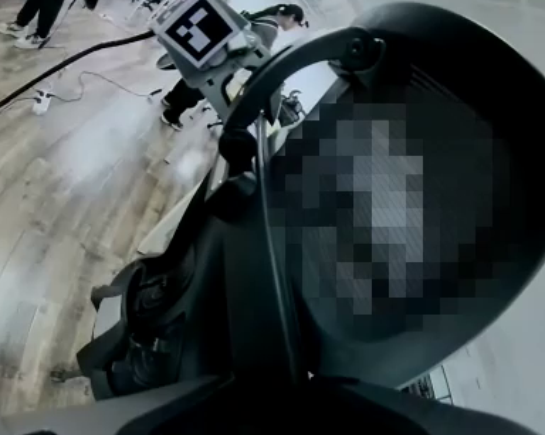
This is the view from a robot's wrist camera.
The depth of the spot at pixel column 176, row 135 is 199 cm.
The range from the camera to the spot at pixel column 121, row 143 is 135 cm.
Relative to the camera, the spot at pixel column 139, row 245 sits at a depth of 105 cm.
